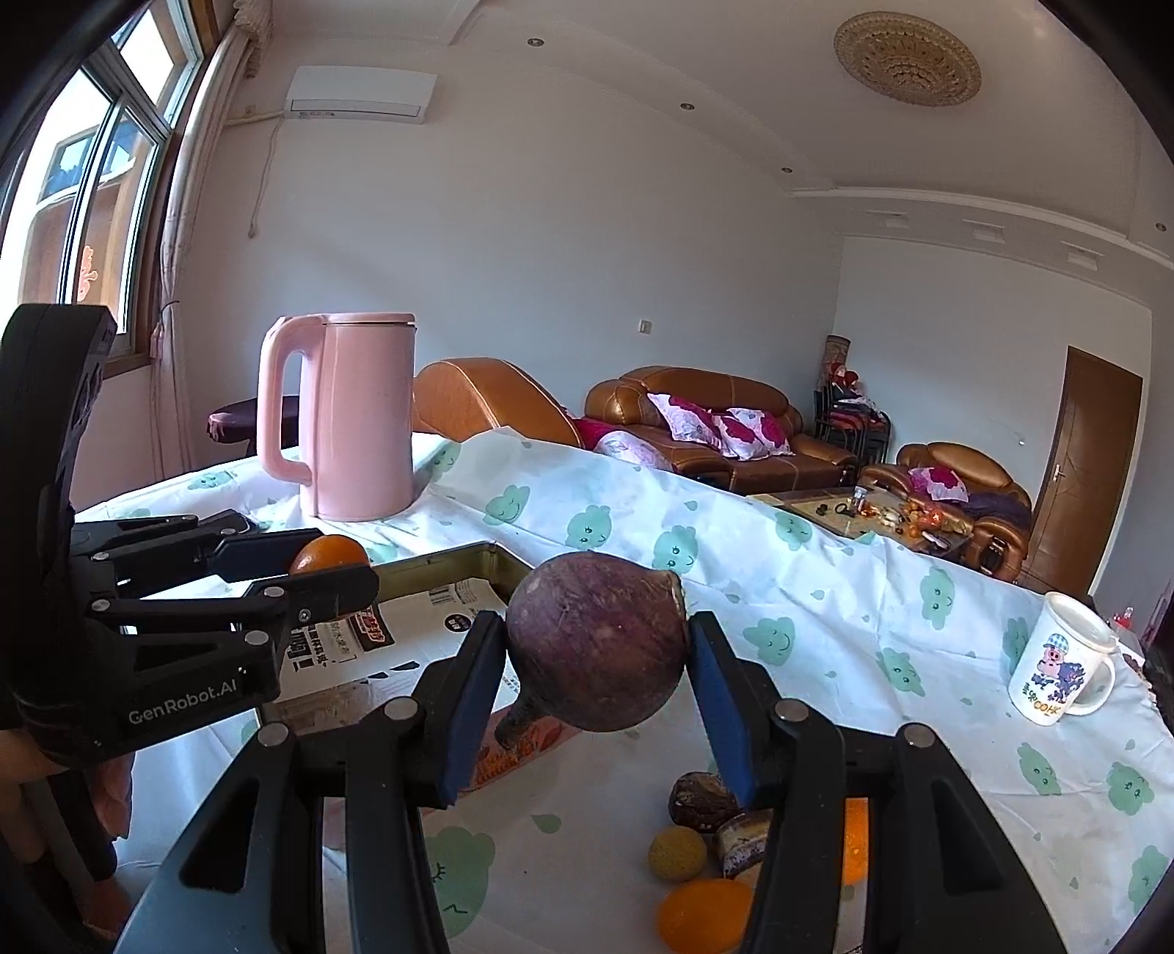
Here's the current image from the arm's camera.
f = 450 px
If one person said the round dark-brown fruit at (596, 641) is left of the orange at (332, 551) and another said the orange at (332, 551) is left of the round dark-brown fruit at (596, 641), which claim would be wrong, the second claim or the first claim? the first claim
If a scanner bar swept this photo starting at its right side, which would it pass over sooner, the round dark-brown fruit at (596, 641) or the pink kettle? the round dark-brown fruit
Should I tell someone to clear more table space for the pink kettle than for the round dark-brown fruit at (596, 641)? yes
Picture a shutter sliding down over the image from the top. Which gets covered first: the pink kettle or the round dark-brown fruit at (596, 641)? the pink kettle
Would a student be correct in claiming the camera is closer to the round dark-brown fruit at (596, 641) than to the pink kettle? yes
